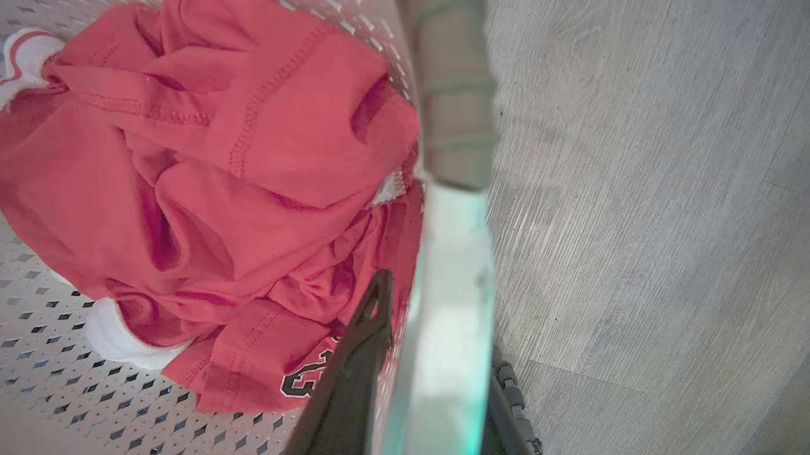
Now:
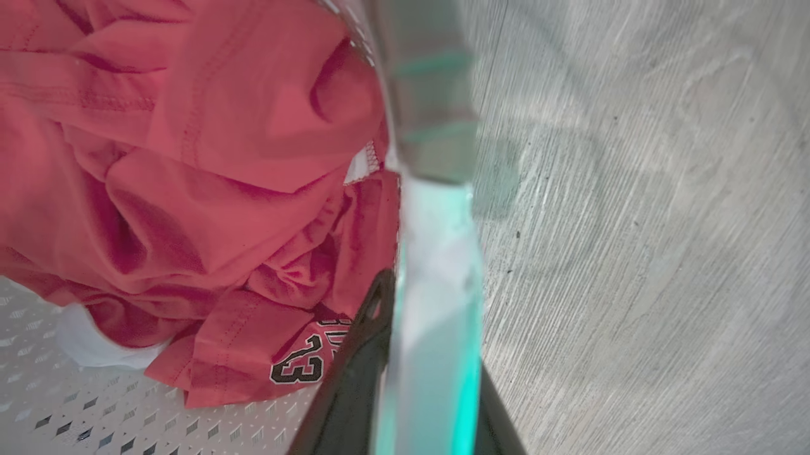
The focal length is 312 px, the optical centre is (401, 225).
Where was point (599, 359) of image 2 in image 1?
[542, 190]
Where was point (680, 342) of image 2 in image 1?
[582, 180]
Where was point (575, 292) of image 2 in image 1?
[531, 146]
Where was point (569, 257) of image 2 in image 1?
[528, 126]
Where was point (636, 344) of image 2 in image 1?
[561, 181]
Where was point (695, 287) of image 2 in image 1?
[587, 146]
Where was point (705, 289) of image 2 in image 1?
[592, 147]
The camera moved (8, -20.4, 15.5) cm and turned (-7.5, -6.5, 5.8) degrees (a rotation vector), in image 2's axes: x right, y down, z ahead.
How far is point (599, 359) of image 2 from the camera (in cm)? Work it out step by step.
Match in image 1: (542, 190)
Lens distortion: small
Without the rotation = (542, 190) rotated by (7.5, 6.5, -5.8) degrees = (585, 127)
Parallax in y = 127 - 359 = -232 px
Pixels from centre = 127 - 225 = -98 px
Depth = (focal length * move down - pixels from centre * move ahead) / parallax = (312 * (-20.4) - (-98) * 15.5) / (-232) = (-6364.8 - (-1519)) / (-232) = -4845.8 / (-232) = 20.9 cm
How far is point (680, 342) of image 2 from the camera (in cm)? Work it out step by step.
Match in image 1: (582, 180)
Lens distortion: too large to triangulate
Depth by eye ≈ 19.1 cm
